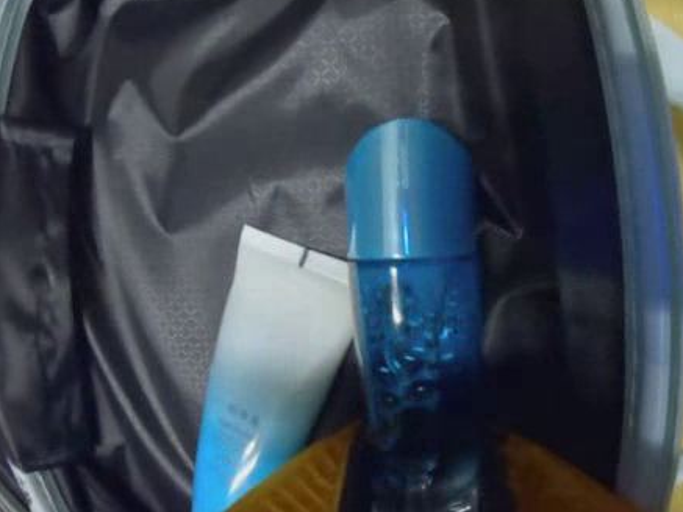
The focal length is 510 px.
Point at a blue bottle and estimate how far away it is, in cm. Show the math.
Location: (418, 472)
Opposite edges: (359, 352), (479, 343)
Span in pixels = √((479 - 359)² + (352 - 343)²) = 120 px
Physical span ≈ 3.1 cm
Distance from the camera = focal length · physical span / span in pixels = 510 · 3.1 / 120 = 13.2 cm
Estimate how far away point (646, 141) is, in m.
0.10
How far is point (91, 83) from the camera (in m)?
0.21
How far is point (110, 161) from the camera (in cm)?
20.6
